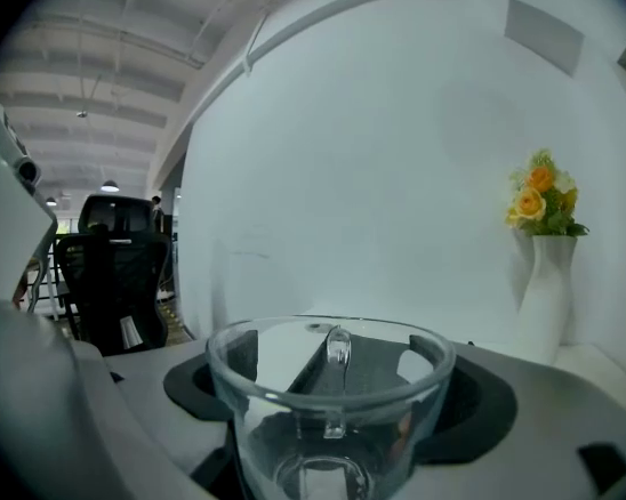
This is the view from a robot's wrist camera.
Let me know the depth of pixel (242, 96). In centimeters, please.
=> 76.3
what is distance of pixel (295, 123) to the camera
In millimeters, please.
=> 529
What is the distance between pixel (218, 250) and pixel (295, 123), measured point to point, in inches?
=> 27.8
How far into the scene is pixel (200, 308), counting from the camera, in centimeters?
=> 114.1
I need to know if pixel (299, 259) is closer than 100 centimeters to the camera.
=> Yep
